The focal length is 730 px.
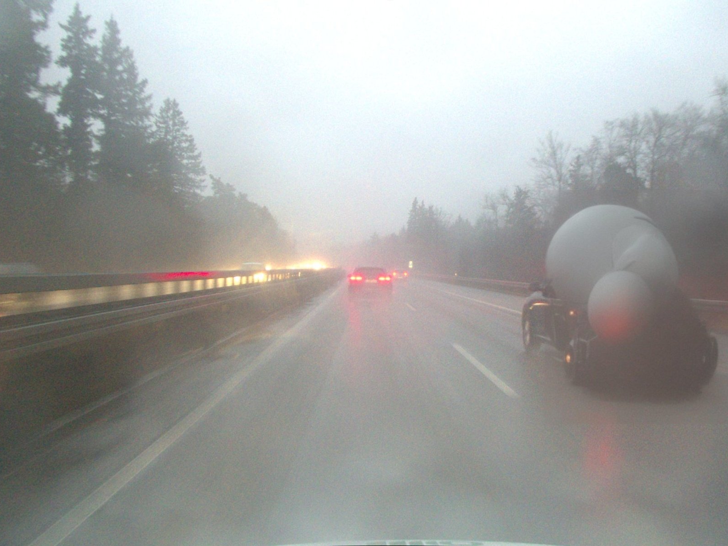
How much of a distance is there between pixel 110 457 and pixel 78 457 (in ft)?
1.28

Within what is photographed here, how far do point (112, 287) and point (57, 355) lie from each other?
144 centimetres

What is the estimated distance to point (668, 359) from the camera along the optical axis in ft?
29.7

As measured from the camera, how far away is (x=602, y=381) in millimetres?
9111

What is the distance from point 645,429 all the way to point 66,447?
6530 mm

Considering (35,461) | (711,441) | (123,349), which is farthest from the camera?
(123,349)

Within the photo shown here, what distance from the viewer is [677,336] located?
30.0 ft

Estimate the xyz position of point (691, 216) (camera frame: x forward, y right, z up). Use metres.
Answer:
(9.06, 4.10, 0.67)

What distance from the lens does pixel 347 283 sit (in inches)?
1160

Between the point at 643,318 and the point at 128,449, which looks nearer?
the point at 128,449

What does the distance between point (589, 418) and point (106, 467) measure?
5.88 m

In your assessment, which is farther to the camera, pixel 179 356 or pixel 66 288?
pixel 179 356

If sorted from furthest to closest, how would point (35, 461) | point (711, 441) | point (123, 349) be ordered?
point (123, 349)
point (711, 441)
point (35, 461)

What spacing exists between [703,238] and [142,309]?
923cm

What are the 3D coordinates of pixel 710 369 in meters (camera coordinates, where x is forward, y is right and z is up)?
(9.10, 4.34, -1.16)

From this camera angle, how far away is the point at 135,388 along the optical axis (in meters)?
8.69

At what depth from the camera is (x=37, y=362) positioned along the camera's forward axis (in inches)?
364

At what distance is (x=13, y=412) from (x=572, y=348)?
20.6ft

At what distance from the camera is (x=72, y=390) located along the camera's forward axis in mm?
7551

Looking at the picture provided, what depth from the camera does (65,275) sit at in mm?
9411

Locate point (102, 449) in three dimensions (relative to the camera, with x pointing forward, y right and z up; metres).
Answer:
(6.32, -2.22, -1.43)

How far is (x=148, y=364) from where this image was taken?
400 inches

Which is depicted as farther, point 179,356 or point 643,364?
point 179,356
